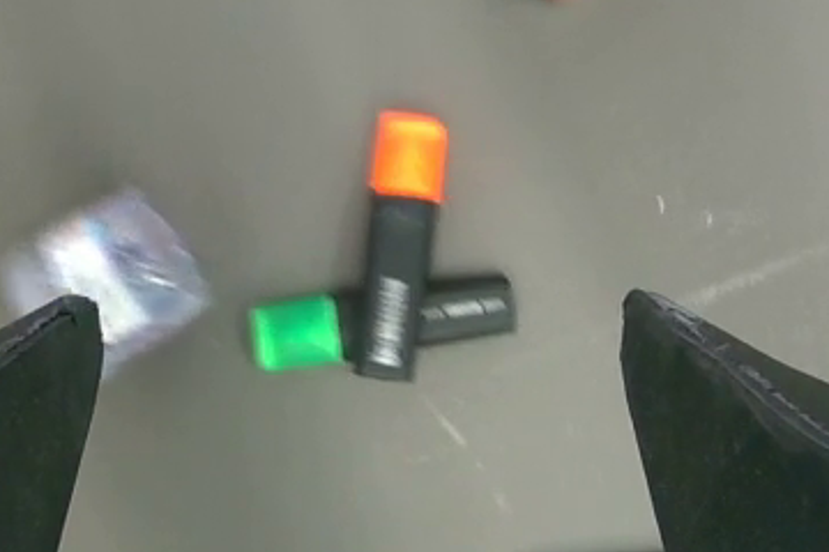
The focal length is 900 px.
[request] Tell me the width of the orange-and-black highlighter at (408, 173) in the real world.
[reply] ~2.5 cm.
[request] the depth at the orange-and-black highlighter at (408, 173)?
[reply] ~35.9 cm.
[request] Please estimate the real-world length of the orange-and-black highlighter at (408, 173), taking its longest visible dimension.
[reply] ~10.6 cm.
